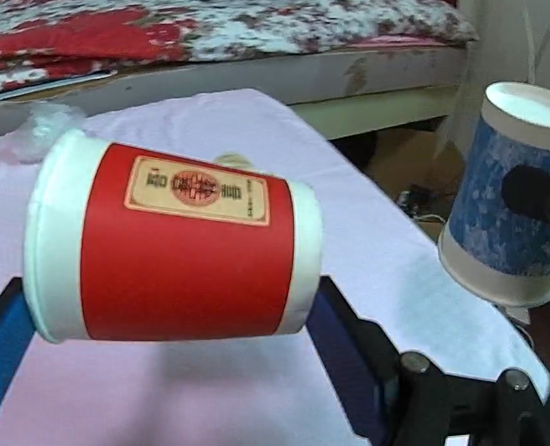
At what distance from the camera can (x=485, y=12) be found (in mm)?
867

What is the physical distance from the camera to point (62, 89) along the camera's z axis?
479mm

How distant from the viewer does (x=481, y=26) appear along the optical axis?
90.0cm

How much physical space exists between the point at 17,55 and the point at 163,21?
24.7 centimetres

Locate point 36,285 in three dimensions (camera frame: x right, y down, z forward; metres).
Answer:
(-0.062, 0.018, 0.091)

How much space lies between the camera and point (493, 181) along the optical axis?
0.149 metres

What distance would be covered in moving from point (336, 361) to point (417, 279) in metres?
0.245

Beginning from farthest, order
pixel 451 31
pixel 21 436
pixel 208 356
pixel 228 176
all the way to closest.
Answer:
pixel 451 31
pixel 208 356
pixel 21 436
pixel 228 176

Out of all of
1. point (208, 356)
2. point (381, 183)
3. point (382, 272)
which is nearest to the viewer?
point (208, 356)

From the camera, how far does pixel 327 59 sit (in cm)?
69.4

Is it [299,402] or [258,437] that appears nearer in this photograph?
[258,437]

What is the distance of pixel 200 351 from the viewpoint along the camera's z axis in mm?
254

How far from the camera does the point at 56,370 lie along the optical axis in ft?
0.728

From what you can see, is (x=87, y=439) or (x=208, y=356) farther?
(x=208, y=356)

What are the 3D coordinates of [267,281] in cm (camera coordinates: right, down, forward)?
(-0.2, 1.6, 11.0)

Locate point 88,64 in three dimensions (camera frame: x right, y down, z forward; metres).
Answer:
(-0.260, -0.227, 0.491)

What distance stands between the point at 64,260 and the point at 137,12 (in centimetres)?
68.5

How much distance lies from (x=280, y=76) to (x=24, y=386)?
1.987 feet

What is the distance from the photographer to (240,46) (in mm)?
586

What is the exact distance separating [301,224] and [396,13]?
84.2cm

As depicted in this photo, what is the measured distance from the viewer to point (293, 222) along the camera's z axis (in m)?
0.114

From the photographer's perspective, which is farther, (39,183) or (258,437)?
(258,437)

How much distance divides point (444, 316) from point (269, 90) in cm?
50.3
